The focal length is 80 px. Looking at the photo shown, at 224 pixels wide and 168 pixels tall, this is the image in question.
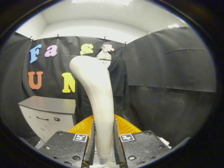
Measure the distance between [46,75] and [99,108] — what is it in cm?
77.9

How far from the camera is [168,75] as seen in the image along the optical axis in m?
0.391

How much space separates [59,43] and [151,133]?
3.108 feet

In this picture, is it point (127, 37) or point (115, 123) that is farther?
point (127, 37)

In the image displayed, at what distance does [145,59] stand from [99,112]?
2.047ft

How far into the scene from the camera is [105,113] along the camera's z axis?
0.105 meters

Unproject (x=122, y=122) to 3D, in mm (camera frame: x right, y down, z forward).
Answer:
(18, 71, 106)

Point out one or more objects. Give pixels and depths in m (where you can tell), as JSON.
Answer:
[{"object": "dark clothing", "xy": [119, 84]}, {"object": "garment steamer", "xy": [97, 93]}, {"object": "grey cabinet", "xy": [47, 112]}, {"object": "black cloth wall", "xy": [164, 70], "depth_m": 0.413}]

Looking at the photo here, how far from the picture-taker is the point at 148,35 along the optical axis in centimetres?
46.9

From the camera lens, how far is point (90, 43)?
712 mm

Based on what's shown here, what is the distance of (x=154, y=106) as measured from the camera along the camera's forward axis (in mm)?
483

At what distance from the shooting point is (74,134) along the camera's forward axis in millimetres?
56

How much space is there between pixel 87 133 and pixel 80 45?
34.15 inches

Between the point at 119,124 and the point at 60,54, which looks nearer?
the point at 119,124

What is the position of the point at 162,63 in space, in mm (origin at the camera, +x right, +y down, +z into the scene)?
(361, -171, 421)

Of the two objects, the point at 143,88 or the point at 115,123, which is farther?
the point at 143,88

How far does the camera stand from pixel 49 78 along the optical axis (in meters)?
0.546

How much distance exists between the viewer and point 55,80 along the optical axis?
57.6 centimetres
